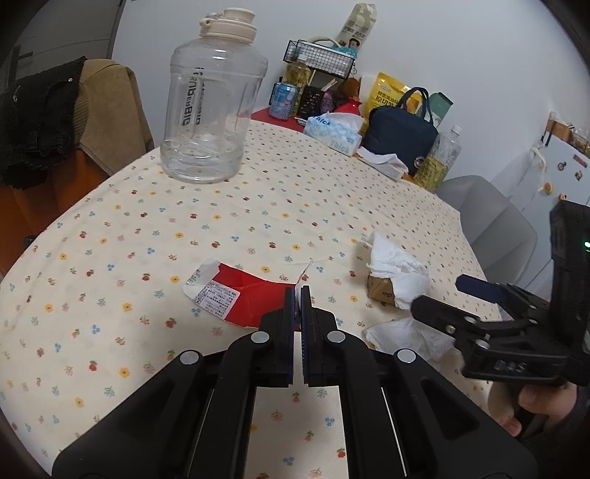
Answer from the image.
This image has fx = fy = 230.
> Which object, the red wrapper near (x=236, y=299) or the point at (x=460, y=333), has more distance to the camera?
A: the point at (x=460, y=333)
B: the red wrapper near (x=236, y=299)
B
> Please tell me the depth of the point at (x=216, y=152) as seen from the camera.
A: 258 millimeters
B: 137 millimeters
A
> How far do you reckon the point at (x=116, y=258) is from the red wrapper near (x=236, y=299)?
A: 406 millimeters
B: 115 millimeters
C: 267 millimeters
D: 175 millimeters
B
